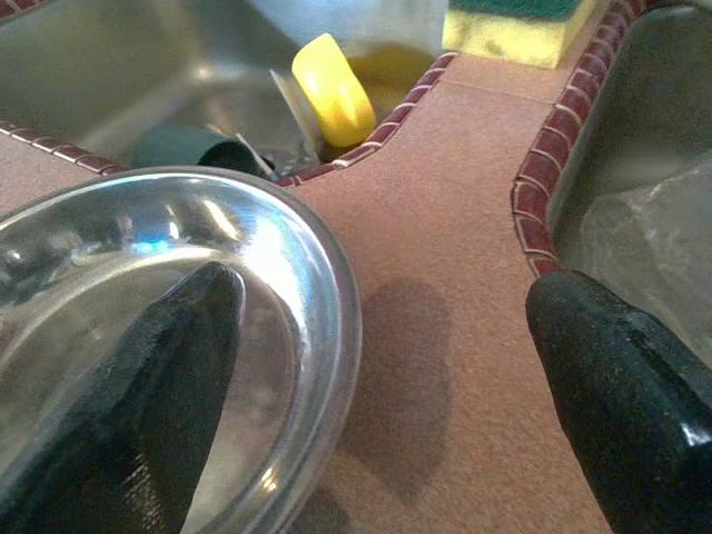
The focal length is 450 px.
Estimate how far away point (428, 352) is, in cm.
14.1
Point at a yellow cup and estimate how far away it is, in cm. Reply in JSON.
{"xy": [330, 89], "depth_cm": 40.0}
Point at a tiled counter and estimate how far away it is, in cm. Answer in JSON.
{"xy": [444, 224], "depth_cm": 17.6}
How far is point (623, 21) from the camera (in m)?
0.280
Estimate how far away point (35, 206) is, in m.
0.159
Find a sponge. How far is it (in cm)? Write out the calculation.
Position in the image: (517, 30)
Endpoints: (443, 34), (577, 34)
Span in the image = 577 - 443 = 134 px
Actual span ≈ 7.3 cm
Depth = focal length · actual span / span in the image = 450 · 7.3 / 134 = 24.5 cm
